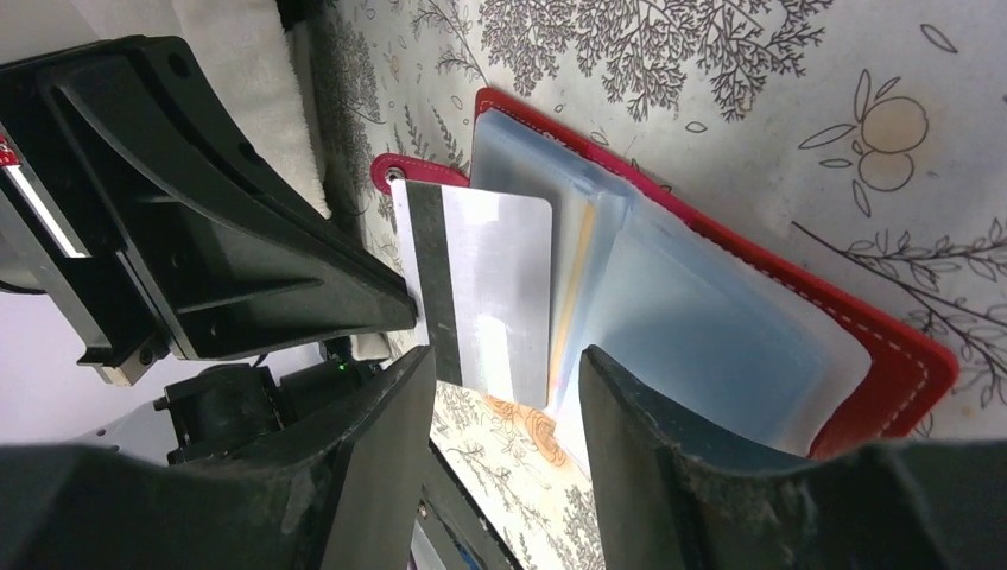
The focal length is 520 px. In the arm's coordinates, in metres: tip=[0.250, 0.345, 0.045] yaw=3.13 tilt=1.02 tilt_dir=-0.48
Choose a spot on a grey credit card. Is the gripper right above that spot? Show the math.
Grey credit card: pixel (473, 232)
Going straight down, the gripper lands at: (576, 326)
Offset right in the picture ≈ -0.029 m
Offset up in the picture ≈ 0.027 m
Picture right, in the arm's axes = (cos(yaw), sin(yaw)) = (cos(3.13), sin(3.13)) = (-1.000, 0.012)
Picture up, in the arm's axes = (-sin(yaw), cos(yaw)) = (-0.012, -1.000)
Move = offset right × picture right + offset up × picture up = -0.029 × (-1.000, 0.012) + 0.027 × (-0.012, -1.000) = (0.029, -0.027) m
New position = tip + move = (0.250, 0.345) + (0.029, -0.027) = (0.279, 0.318) m
Distance to move = √(0.029² + (-0.027)²) = 0.040 m
Lined up (within 0.02 m)? 0.040 ≥ 0.02, so no
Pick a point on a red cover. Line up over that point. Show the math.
Red cover: pixel (913, 367)
Going straight down, the gripper lands at: (576, 326)
Offset right in the picture ≈ 0.082 m
Offset up in the picture ≈ 0.028 m (as if seen from straight overhead; perspective puts the point's pixel below the landing spot)
Picture right, in the arm's axes = (cos(yaw), sin(yaw)) = (cos(3.13), sin(3.13)) = (-1.000, 0.012)
Picture up, in the arm's axes = (-sin(yaw), cos(yaw)) = (-0.012, -1.000)
Move = offset right × picture right + offset up × picture up = 0.082 × (-1.000, 0.012) + 0.028 × (-0.012, -1.000) = (-0.082, -0.027) m
New position = tip + move = (0.250, 0.345) + (-0.082, -0.027) = (0.168, 0.318) m
Distance to move = √((-0.082)² + (-0.027)²) = 0.086 m
Lined up before moving (within 0.02 m)? 0.086 ≥ 0.02, so no
